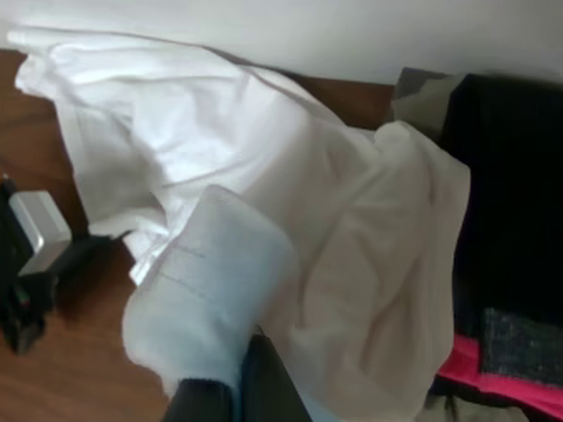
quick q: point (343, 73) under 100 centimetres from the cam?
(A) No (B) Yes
(B)

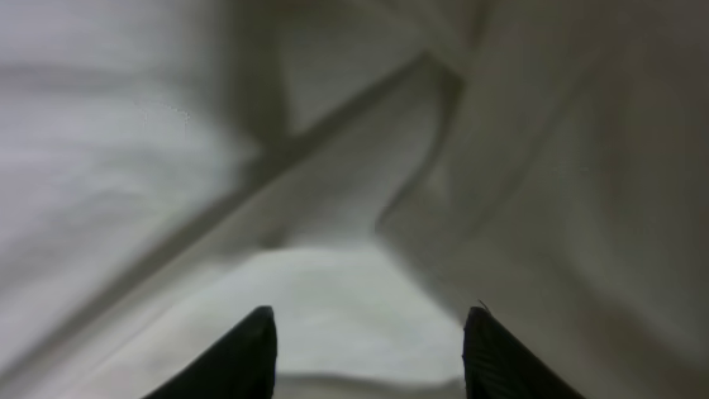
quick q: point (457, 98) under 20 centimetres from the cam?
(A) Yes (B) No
(A)

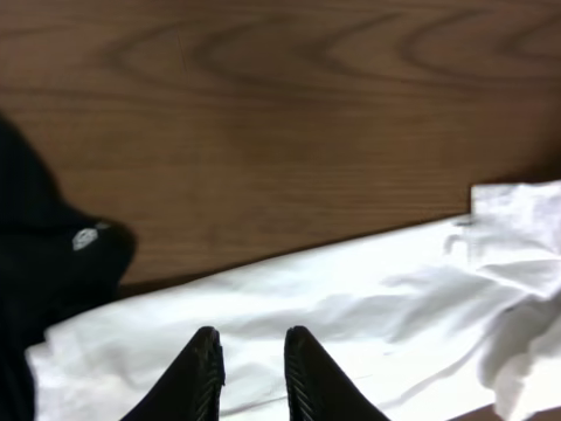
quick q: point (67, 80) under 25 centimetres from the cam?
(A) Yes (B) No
(B)

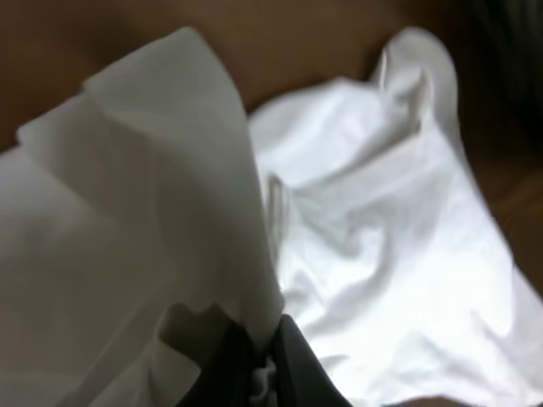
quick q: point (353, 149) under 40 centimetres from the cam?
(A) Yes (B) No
(A)

